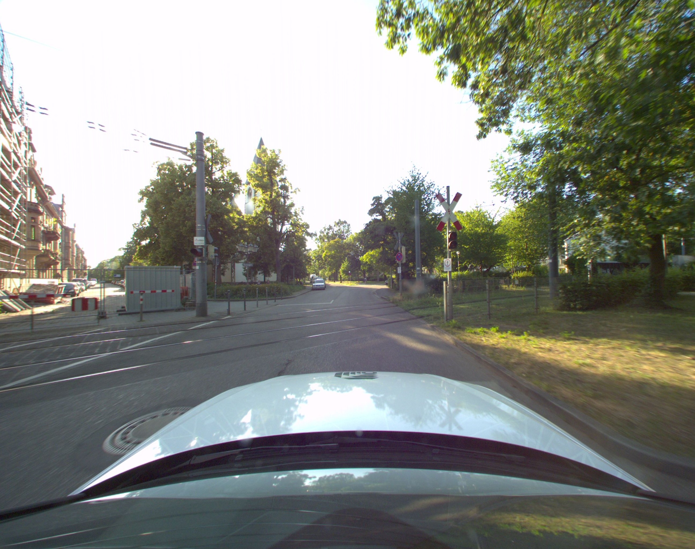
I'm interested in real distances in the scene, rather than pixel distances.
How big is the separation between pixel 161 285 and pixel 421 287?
17.8 metres

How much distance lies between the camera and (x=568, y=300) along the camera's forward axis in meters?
10.3

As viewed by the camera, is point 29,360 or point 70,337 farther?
point 70,337

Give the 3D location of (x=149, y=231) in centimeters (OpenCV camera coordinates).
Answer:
(-3039, -619, 3901)

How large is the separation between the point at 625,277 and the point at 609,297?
1946 mm

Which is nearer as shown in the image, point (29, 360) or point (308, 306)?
point (29, 360)

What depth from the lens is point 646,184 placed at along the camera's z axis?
18.5 ft

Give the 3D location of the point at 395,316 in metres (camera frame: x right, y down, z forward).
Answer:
(1.60, 1.60, 9.66)

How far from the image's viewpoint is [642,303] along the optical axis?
8.98 metres

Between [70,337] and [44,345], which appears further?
[70,337]

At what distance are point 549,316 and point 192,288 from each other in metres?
17.9

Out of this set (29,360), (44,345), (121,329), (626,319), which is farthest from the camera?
(121,329)

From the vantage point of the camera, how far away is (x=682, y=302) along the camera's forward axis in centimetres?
1083

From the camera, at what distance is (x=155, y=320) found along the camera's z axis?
32.1 ft

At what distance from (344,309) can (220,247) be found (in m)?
18.9

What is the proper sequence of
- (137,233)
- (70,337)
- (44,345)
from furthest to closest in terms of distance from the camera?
(137,233) > (70,337) > (44,345)

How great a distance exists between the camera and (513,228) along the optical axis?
1154 inches

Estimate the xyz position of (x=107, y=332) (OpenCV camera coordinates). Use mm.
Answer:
(-7113, 1711, 7539)

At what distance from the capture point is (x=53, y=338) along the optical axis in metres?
6.92

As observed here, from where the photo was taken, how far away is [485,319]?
7.85m

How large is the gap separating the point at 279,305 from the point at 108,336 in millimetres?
8286

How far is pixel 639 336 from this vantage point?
5375mm

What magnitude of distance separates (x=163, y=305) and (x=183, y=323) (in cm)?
483
